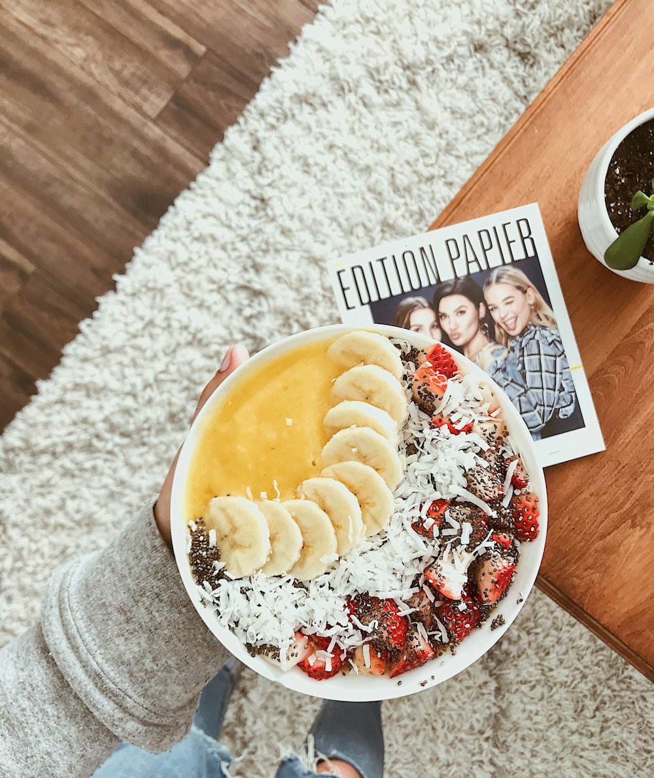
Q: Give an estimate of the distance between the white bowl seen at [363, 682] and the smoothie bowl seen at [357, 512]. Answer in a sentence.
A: The smoothie bowl seen at [357, 512] lies at a distance from the white bowl seen at [363, 682] of about 7.8 cm.
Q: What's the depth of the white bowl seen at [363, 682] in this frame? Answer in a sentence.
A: From the lens, the white bowl seen at [363, 682] is about 45.7 cm away.
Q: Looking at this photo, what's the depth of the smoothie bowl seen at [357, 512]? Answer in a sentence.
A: From the lens, the smoothie bowl seen at [357, 512] is about 45.2 cm away.
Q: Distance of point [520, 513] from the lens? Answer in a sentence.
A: Looking through the camera, point [520, 513] is about 45.5 cm away.
